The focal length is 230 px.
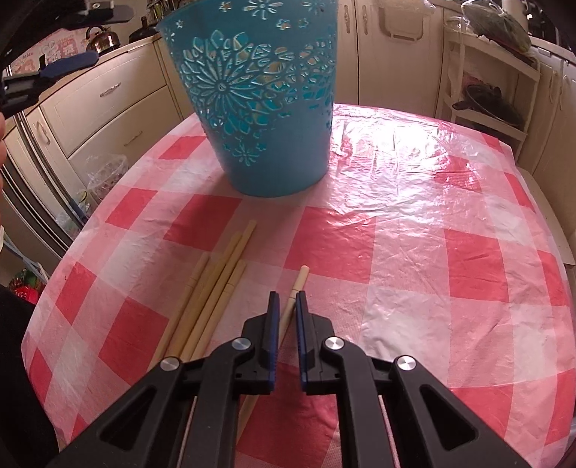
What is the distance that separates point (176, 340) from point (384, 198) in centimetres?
18.1

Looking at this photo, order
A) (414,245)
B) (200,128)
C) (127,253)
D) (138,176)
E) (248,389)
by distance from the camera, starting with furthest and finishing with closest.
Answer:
1. (200,128)
2. (138,176)
3. (127,253)
4. (414,245)
5. (248,389)

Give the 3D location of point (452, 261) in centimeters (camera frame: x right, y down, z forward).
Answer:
(11.2, 1.8, 12.8)

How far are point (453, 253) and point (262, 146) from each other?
0.502 feet

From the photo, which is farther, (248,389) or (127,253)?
(127,253)

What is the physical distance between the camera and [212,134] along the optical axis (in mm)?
153

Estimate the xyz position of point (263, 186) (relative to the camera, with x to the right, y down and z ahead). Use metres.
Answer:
(-0.019, -0.038, 0.180)

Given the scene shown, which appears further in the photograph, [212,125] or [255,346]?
[212,125]

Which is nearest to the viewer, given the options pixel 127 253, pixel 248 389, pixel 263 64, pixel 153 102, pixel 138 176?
pixel 248 389

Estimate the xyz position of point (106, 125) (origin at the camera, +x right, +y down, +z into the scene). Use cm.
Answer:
(-91.5, -56.0, 79.3)

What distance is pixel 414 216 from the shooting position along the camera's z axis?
15.7 centimetres

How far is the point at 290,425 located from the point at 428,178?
21.9 cm

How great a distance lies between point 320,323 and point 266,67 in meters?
0.131

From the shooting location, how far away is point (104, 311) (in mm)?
133

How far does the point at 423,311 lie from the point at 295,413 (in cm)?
9.0

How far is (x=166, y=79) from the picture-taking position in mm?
1042

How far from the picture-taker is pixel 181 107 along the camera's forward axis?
1.218m

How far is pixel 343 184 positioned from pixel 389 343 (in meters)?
0.131

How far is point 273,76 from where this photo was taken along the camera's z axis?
107 millimetres

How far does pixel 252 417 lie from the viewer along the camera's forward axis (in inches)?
3.48

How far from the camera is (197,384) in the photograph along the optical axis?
0.194 ft

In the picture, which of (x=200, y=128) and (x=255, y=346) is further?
(x=200, y=128)

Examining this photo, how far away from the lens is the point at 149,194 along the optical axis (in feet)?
0.722
